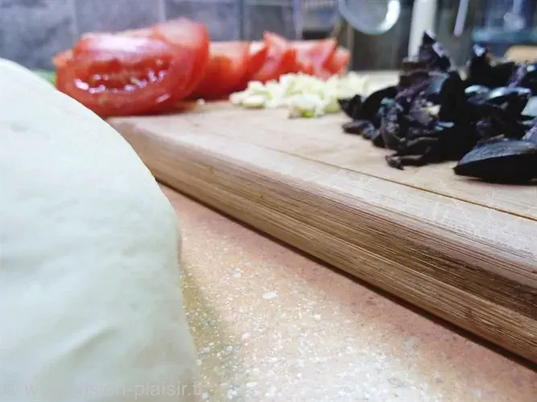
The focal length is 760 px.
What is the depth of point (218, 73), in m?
0.356
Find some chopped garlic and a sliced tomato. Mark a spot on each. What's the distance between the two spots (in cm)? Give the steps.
Chopped garlic: pixel (302, 93), depth ≈ 33.6 cm
Sliced tomato: pixel (124, 74), depth ≈ 31.7 cm
Gap in the image plane ≈ 7.5 cm
Depth gap = 33.6 - 31.7 = 1.9 cm
Distance = sqrt(gap in the image plane^2 + depth gap^2) = sqrt(7.5^2 + 1.9^2) = 7.7 cm
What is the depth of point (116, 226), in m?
0.177
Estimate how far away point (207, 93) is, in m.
0.361
